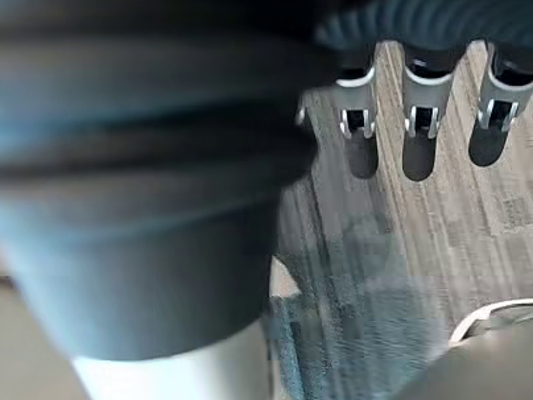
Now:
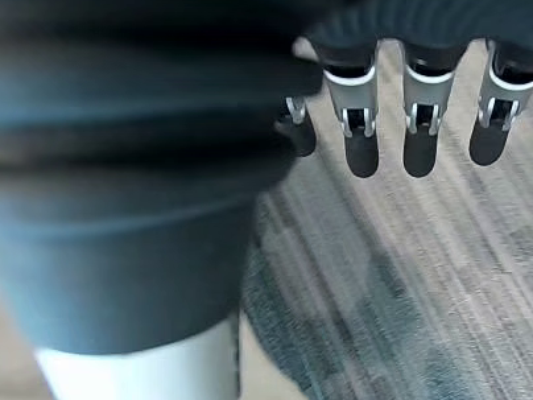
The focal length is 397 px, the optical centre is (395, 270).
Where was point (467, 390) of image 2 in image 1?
[427, 332]
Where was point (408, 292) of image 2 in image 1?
[397, 232]
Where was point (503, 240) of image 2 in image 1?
[496, 206]
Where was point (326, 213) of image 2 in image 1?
[337, 139]
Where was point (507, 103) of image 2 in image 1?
on the gripper
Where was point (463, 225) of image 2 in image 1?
[465, 183]
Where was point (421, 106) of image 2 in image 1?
on the gripper
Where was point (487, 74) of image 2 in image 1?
on the gripper
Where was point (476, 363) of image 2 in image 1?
[442, 310]
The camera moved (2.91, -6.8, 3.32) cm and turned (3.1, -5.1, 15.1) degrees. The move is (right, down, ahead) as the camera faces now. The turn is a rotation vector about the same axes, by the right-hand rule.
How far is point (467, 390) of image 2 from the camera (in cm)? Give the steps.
Match in image 1: (427, 332)
Lens distortion: small
Corrected for the turn = (427, 332) rotated by (-3.1, 5.1, -15.1) degrees = (481, 339)
Shift in y = 339 - 390 = -51 px
Pixels from centre = 339 - 270 = 69 px
Depth = (focal length × move down - pixels from centre × move ahead) / shift = (397 × (-6.8) - 69 × 3.32) / (-51) = (-2699.6 - 229.08) / (-51) = -2928.68 / (-51) = 57.4 cm
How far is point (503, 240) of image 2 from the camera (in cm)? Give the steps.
Match in image 1: (496, 206)
Lens distortion: small
Corrected for the turn = (496, 206) rotated by (-3.1, 5.1, -15.1) degrees = (515, 197)
Shift in y = 197 - 240 = -43 px
Pixels from centre = 197 - 270 = -73 px
Depth = (focal length × move down - pixels from centre × move ahead) / shift = (397 × (-6.8) - (-73) × 3.32) / (-43) = (-2699.6 - (-242.36)) / (-43) = -2457.24 / (-43) = 57.1 cm
